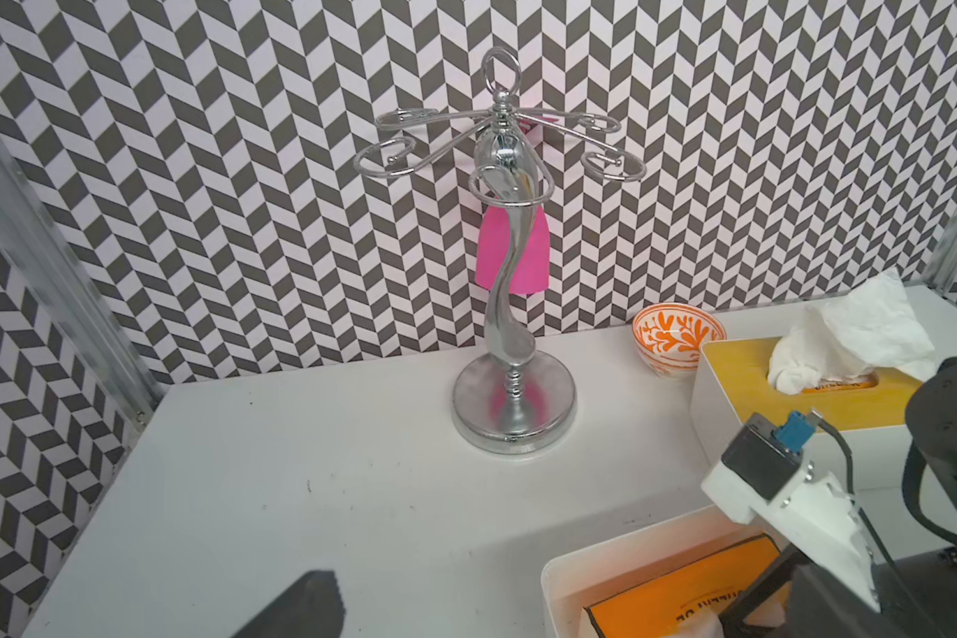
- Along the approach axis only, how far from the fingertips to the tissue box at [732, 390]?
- 308 millimetres.
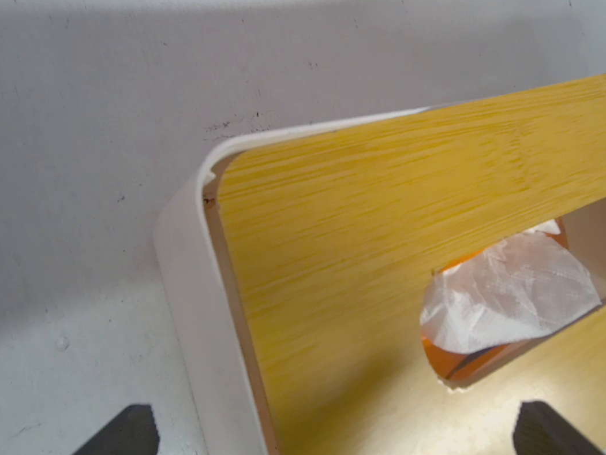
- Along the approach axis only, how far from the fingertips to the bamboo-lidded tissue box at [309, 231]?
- 19 millimetres.
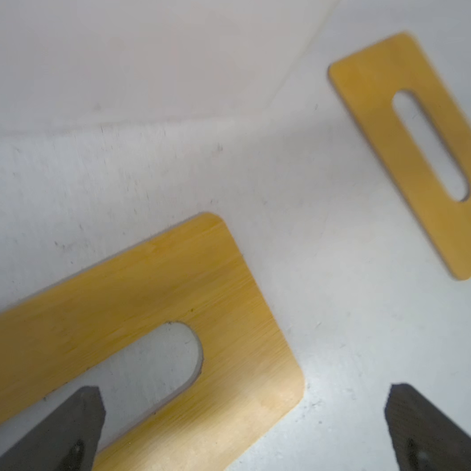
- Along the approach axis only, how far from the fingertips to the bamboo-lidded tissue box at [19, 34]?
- 75 millimetres.
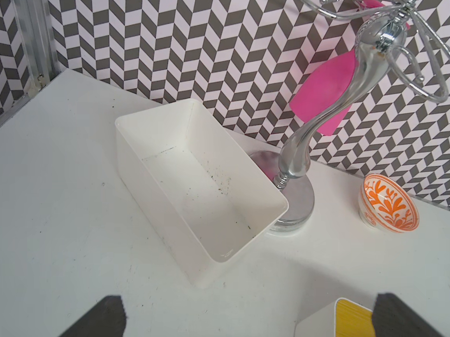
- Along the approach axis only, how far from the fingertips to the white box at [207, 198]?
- 283 millimetres.
